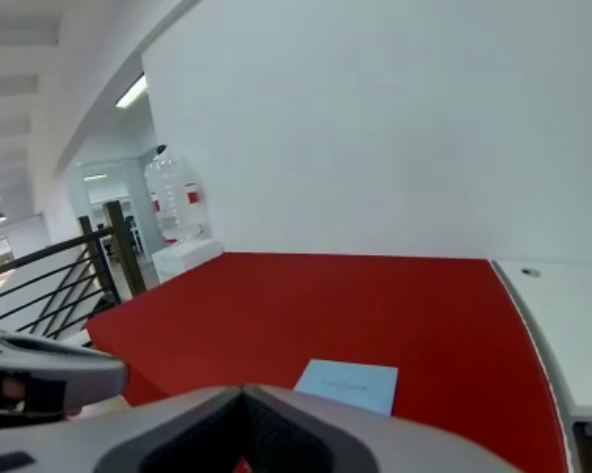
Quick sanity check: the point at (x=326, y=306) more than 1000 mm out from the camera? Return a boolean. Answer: false
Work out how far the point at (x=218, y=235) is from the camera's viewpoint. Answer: approx. 1295 mm
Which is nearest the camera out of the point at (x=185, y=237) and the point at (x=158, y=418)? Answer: the point at (x=158, y=418)
